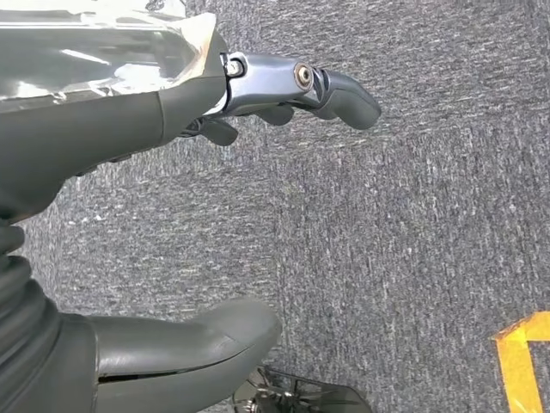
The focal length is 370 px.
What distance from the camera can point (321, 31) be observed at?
1.410 ft

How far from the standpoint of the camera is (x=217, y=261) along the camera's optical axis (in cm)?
40.6

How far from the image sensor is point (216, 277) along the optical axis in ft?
1.322

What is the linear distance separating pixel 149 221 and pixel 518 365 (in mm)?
405

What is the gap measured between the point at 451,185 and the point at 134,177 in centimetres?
35.6

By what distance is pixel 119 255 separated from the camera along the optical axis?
1.417 feet

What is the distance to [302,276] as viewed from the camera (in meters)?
0.383

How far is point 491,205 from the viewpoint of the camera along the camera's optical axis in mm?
360

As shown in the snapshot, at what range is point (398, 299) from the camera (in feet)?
1.184

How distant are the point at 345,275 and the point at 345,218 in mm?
59

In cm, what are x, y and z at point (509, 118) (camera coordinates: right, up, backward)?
(24.1, 9.1, -37.1)

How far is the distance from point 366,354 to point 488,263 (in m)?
0.148

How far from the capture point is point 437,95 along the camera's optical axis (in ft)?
1.279

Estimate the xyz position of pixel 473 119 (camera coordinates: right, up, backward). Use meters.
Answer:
(0.207, 0.091, -0.378)

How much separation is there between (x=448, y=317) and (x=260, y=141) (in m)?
0.267

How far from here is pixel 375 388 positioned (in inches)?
13.83

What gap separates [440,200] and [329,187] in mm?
113

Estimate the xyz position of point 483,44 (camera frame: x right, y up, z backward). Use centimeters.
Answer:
(22.4, 17.4, -39.0)
